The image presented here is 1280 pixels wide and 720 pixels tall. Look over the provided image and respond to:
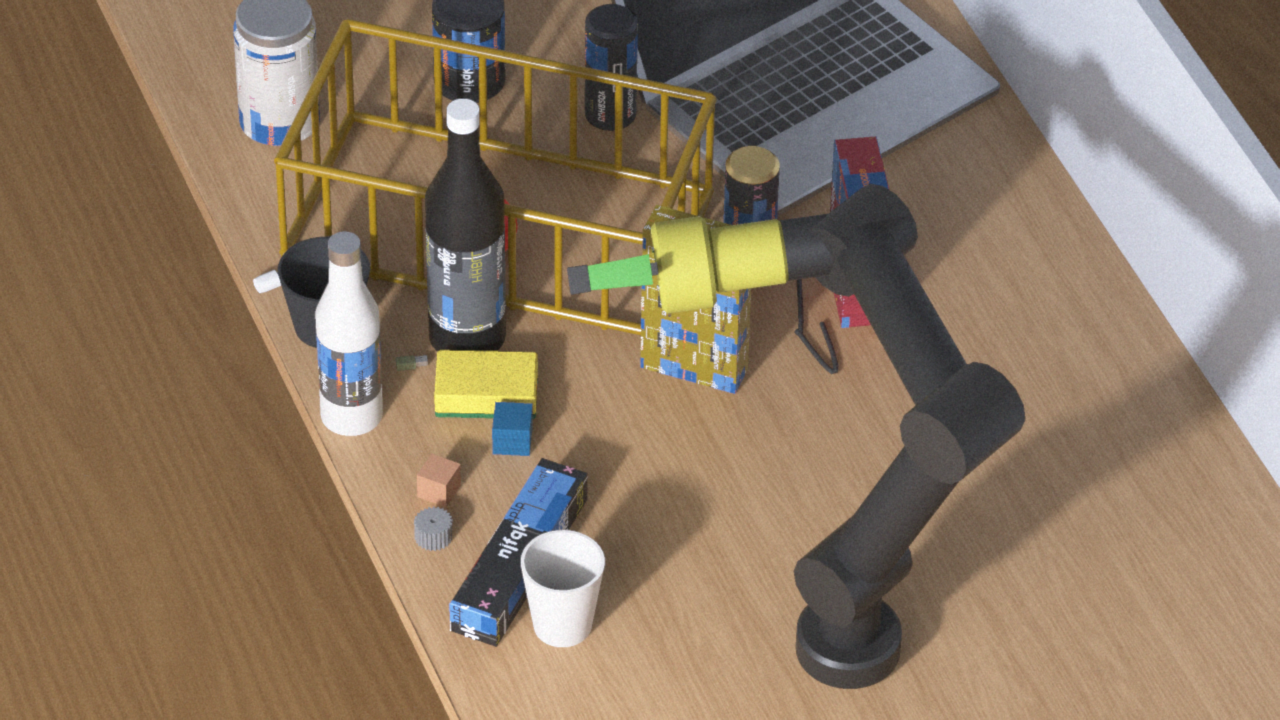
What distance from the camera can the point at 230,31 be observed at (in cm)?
513.1

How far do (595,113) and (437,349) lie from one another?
0.353 meters

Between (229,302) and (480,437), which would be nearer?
(480,437)

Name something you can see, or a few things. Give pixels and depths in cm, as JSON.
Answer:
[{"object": "cup", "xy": [562, 585], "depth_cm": 456.9}]

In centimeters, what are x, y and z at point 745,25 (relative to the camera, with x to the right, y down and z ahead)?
(10.9, -34.6, 509.7)

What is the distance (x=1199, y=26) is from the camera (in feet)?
20.985

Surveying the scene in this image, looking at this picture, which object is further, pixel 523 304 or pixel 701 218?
pixel 523 304

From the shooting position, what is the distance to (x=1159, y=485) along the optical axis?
15.418 ft

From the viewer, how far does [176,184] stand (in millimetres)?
6170

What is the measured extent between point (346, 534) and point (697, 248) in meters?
1.360

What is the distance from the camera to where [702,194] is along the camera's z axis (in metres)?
4.951

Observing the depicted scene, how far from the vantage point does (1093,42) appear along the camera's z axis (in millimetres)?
4840

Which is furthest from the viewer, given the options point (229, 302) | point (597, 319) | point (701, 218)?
point (229, 302)

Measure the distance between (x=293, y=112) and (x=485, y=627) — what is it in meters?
0.696

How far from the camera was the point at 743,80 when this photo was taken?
5068 millimetres

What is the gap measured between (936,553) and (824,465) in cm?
15.2

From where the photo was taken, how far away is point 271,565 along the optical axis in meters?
5.729

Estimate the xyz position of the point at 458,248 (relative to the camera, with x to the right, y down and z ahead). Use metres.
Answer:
(-0.173, -0.106, 4.691)
